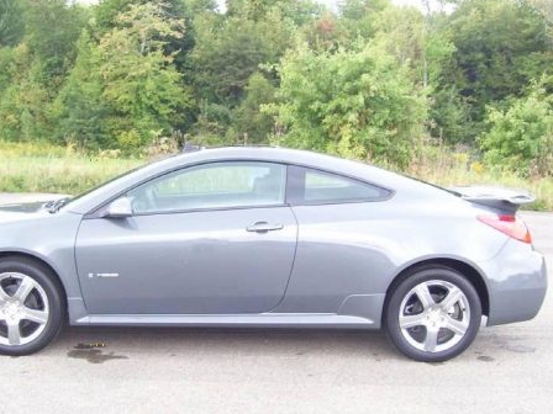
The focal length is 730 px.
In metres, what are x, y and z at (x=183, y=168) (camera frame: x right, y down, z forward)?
(-0.64, -0.27, 4.97)

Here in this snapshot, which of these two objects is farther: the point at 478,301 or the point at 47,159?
the point at 47,159

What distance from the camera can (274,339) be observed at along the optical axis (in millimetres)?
5368

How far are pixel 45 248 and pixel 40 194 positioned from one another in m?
8.82

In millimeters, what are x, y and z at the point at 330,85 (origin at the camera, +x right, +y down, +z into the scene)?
(1487, -3382, 20394)

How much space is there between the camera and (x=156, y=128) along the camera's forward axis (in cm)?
6016

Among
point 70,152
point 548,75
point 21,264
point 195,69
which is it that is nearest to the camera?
point 21,264

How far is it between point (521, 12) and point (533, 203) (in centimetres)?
5561

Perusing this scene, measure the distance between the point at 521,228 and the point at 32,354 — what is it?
3.46 m

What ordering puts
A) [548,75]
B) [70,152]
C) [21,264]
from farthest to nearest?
[548,75] > [70,152] > [21,264]

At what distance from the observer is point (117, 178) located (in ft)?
17.0

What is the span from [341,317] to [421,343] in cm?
57

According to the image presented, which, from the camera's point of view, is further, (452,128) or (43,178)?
(452,128)

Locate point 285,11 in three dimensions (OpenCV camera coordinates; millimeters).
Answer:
(901, -19438, 72619)

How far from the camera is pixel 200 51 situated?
6267 cm

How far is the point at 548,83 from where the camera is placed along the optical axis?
173ft

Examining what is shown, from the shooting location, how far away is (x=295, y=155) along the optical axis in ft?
16.7

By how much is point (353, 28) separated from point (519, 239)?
6440 centimetres

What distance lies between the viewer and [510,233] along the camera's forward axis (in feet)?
16.7

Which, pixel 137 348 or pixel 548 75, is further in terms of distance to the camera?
pixel 548 75

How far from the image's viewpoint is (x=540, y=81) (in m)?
49.3

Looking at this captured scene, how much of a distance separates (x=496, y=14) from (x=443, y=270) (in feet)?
211

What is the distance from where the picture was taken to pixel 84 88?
62200 millimetres
